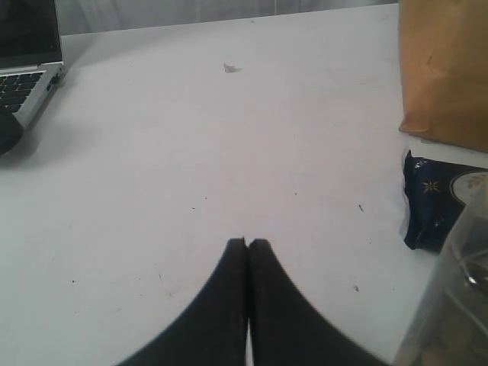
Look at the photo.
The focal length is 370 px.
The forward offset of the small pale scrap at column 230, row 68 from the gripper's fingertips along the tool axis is 17 inches.
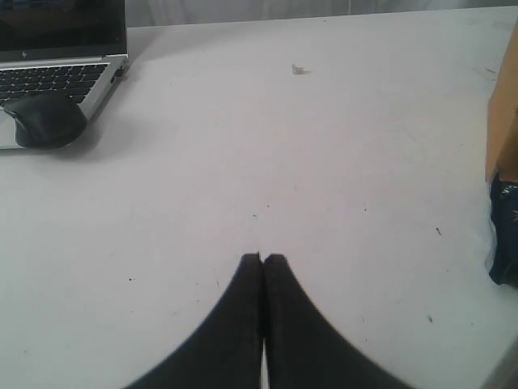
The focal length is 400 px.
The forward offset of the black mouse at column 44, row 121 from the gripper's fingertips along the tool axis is 10 inches.
